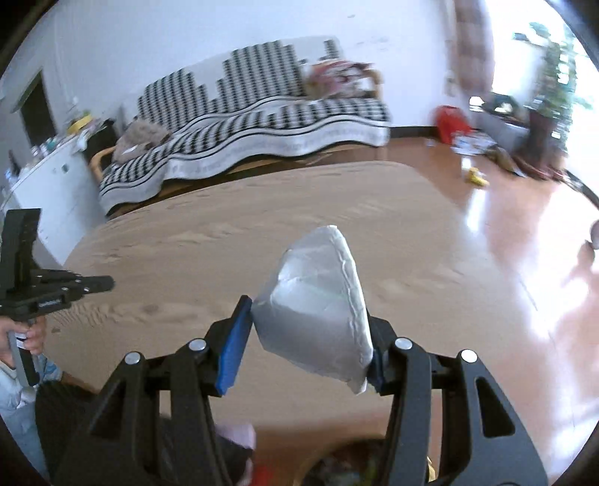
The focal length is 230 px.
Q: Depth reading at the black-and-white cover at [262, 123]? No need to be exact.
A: About 93 centimetres.
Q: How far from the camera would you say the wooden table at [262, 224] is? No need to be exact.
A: About 43 centimetres.
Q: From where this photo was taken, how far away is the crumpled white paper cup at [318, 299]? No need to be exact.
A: About 9 centimetres.
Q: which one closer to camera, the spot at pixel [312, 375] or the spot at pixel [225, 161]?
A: The spot at pixel [312, 375].
